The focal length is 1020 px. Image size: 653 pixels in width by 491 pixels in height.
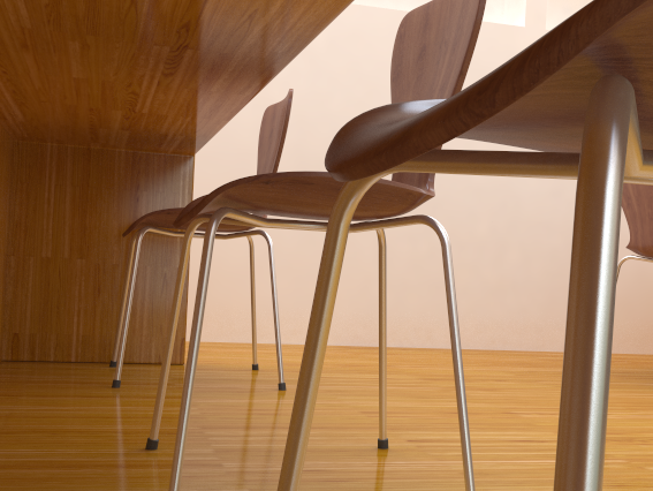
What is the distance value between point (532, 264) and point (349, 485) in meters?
2.57

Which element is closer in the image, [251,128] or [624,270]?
[251,128]

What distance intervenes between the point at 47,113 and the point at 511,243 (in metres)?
2.10

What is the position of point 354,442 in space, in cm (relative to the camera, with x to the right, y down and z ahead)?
(5, 32, 167)

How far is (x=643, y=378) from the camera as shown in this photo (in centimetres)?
293

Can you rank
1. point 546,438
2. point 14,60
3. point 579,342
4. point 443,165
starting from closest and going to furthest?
point 579,342
point 443,165
point 14,60
point 546,438

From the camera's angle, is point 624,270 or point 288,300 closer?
point 288,300

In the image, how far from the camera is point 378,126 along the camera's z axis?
49 cm

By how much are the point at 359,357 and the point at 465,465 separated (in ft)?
6.43

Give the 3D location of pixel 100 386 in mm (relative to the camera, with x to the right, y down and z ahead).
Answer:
(-482, 304, 2240)

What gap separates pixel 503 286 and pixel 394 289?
0.42 metres

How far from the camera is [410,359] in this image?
323 cm

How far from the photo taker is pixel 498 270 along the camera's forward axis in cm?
376

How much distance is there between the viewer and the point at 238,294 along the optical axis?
3.55 metres

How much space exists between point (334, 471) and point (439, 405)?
78 cm

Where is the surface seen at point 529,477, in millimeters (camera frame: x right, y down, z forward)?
(289, 332, 1430)

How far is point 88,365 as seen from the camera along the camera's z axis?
263 cm

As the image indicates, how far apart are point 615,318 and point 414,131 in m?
3.69

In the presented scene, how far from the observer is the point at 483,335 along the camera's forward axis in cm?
374

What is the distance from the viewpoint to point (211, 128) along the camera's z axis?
7.11ft

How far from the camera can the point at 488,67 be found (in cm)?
375

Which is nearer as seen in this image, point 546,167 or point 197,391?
point 546,167

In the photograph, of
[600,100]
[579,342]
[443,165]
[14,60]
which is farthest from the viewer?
[14,60]
